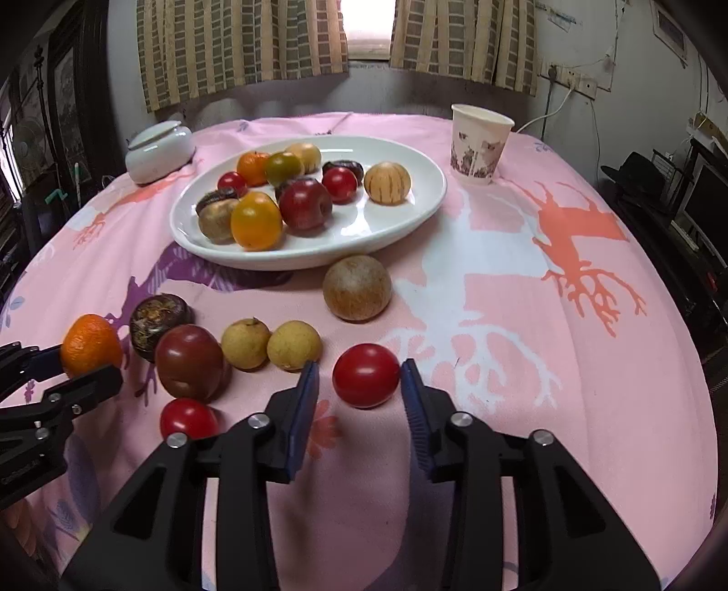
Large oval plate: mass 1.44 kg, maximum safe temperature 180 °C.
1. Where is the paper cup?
The paper cup is on the table, next to the white plate of fruit.
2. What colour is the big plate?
White
3. depth of the spot at pixel (x=533, y=409)
I need it in centimetres. A rough figure will do.
12 cm
4. is the spot at pixel (x=508, y=375) behind the spot at pixel (x=509, y=293) depth-wise
Return a boolean.
False
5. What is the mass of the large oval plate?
1.44 kg
6. Estimate the distance that separates the red tomato near (x=366, y=375) and the spot at pixel (x=255, y=298). I need it in centimetres. A rough figure will do.
10 cm
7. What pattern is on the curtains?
Vertical stripes
